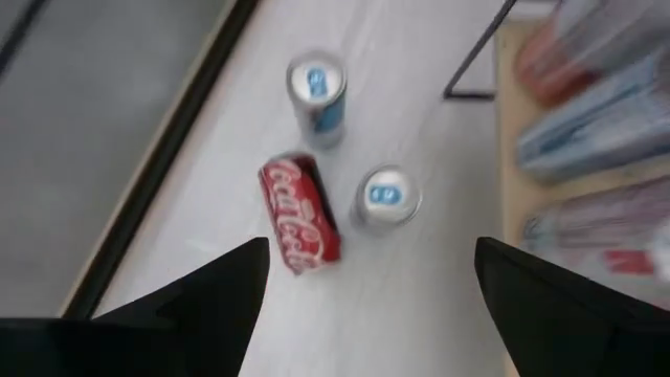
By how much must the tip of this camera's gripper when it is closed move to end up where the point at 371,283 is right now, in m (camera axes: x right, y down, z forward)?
(0.028, 0.087, 0.282)

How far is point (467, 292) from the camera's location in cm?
39.1

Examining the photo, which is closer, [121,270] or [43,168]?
[121,270]

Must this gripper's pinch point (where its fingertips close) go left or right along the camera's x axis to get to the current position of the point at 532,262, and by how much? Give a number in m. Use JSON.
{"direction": "right", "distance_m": 0.039}

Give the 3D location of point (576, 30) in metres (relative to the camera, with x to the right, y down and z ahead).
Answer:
(0.141, -0.095, 0.198)

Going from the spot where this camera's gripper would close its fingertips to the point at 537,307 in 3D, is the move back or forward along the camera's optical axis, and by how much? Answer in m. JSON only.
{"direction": "back", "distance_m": 0.033}

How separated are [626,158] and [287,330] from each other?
34.3 centimetres

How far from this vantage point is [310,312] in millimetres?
387

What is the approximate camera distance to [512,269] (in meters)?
0.085

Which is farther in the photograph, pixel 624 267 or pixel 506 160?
pixel 506 160

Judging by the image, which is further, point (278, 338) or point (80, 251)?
point (80, 251)

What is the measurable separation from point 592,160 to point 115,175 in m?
1.327

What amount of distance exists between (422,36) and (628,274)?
14.54 inches

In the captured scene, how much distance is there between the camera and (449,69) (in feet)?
1.410

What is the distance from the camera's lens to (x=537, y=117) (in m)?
0.264

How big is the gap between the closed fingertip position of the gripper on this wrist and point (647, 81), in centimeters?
14.5

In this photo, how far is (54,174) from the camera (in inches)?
44.18

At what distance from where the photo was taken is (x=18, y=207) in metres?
1.103

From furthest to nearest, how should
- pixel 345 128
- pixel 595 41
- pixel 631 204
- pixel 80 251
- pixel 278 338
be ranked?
pixel 80 251
pixel 345 128
pixel 278 338
pixel 595 41
pixel 631 204

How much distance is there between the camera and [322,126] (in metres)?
0.332

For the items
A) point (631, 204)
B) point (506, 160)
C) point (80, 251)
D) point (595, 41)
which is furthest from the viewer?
point (80, 251)

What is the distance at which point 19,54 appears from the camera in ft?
3.816

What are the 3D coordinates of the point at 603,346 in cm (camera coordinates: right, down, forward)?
(4.7, 2.7, 6.0)

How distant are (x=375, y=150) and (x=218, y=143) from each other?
0.631ft

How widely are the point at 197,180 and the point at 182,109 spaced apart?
88mm

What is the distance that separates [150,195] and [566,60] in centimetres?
41.9

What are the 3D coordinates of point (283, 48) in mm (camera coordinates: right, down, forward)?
(-70, -184, 433)
